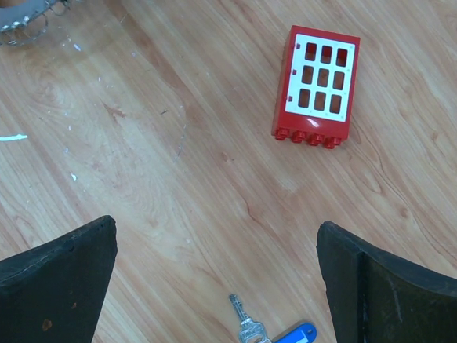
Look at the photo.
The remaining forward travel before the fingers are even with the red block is 7 inches.
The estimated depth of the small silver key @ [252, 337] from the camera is 12 inches.
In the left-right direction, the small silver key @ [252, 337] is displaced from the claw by 1 inch to the right.
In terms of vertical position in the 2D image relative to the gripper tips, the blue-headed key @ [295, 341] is further down.
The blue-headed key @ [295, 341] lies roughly 8 inches from the fingertips.
